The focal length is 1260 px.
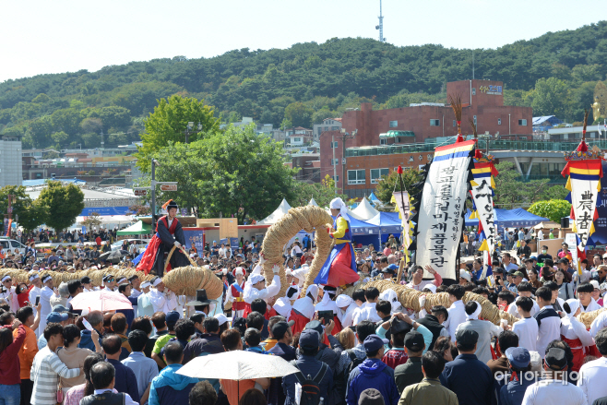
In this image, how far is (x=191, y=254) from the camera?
41.4 meters

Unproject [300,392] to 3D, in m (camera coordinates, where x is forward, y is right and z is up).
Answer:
(10.10, -0.03, -1.52)

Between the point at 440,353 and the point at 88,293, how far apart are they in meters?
6.81

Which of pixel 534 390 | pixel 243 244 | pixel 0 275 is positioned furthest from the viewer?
pixel 243 244

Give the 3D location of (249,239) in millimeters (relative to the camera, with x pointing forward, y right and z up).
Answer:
(55389, -2368, -1619)

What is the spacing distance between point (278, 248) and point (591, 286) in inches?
253

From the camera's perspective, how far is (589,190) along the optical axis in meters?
24.4

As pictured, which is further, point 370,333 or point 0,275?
point 0,275

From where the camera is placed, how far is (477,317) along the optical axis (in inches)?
525

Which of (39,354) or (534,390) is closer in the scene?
(534,390)

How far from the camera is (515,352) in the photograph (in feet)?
32.1

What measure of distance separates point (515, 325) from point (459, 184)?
716 centimetres

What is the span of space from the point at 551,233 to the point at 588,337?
39.2 metres

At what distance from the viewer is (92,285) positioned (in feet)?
74.9

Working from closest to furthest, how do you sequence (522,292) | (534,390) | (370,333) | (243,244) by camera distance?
(534,390) → (370,333) → (522,292) → (243,244)

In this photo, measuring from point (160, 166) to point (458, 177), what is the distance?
54801 millimetres

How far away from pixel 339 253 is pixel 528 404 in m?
10.5

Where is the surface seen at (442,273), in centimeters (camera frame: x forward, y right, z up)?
(1973, 217, -111)

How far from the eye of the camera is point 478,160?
2635 centimetres

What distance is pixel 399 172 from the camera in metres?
29.3

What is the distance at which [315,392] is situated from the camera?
1038cm

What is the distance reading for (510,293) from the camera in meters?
15.5
